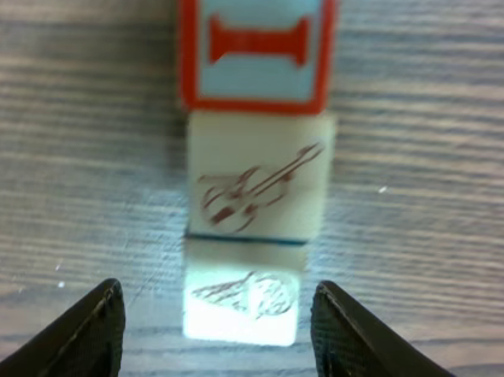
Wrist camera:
Hey, how wide's the cream cube @ (241, 275)?
A. 4.6 centimetres B. 2.8 centimetres
Answer:
B
Distance of the cream cube @ (241, 275) from the lens?
A. 6.5 centimetres B. 9.4 centimetres C. 19.8 centimetres D. 13.7 centimetres
Answer:
B
